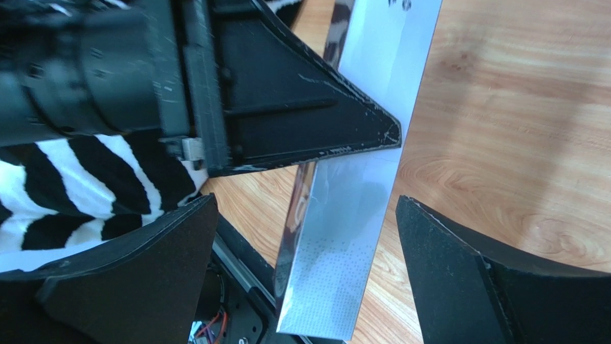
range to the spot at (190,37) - 13.0 cm
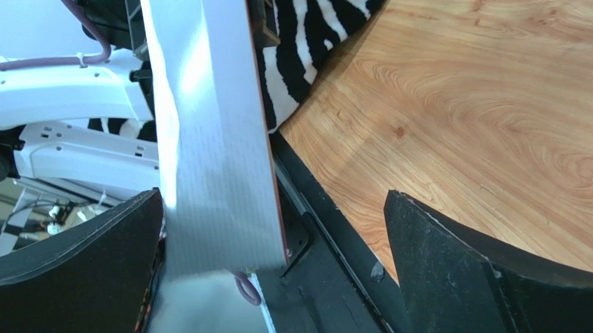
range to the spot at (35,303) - 7.1 cm
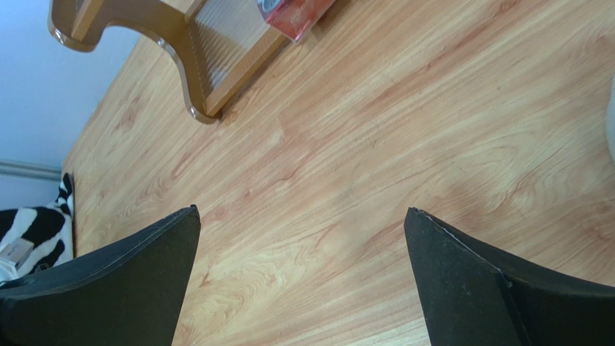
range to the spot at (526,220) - 19.3 cm
